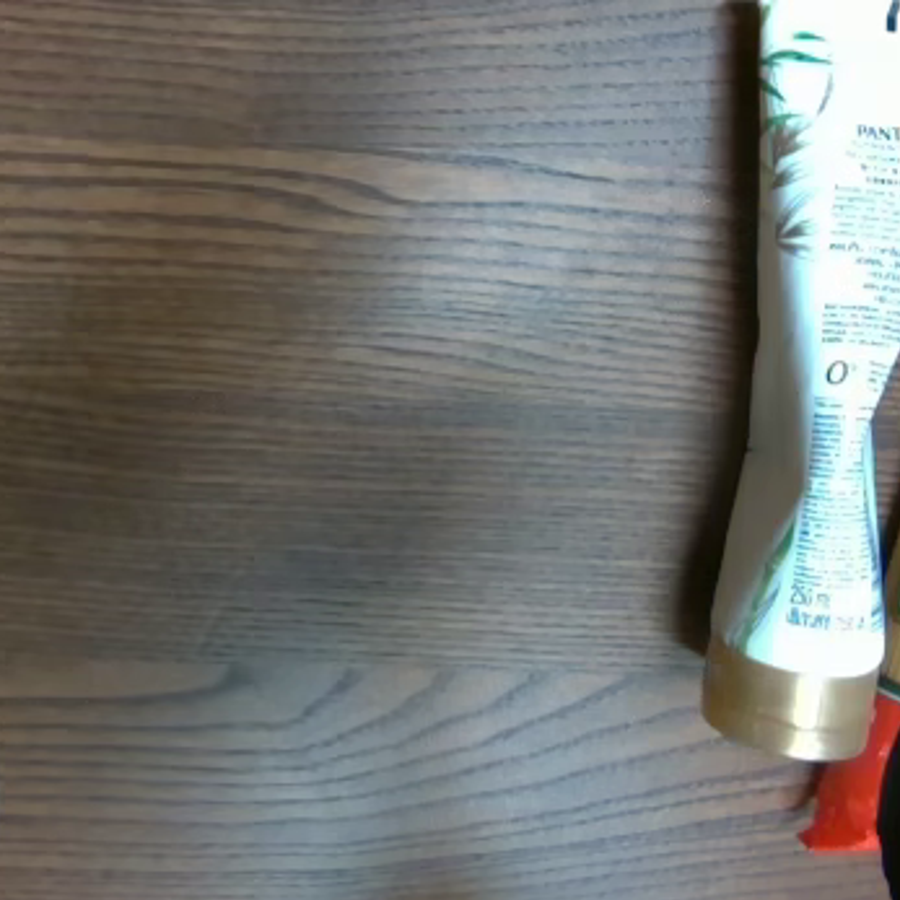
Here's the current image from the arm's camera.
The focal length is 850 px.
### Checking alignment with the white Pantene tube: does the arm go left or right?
Right

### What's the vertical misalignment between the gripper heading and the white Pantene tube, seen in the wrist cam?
Up 6.9 centimeters

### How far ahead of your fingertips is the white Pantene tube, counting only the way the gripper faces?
17.2 centimeters

